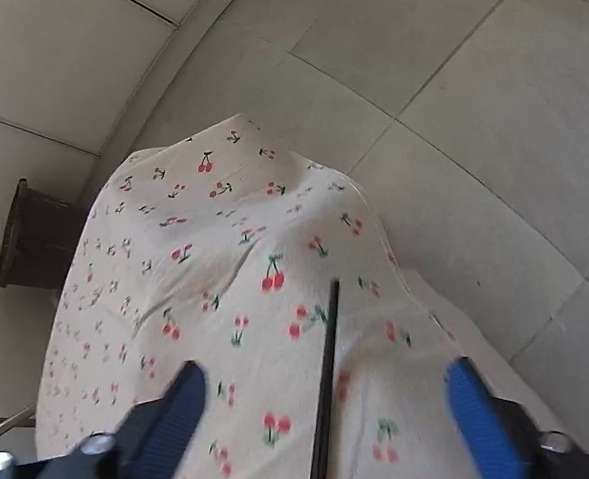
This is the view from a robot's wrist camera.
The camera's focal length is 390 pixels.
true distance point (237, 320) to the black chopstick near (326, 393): 2.3 in.
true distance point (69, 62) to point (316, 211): 35.1 in.
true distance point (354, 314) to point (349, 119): 16.4 in.
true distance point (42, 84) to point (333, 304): 37.9 in.
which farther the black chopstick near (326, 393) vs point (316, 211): Point (316, 211).
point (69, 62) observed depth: 29.5 in.
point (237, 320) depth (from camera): 6.8 in.
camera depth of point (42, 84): 29.1 in.
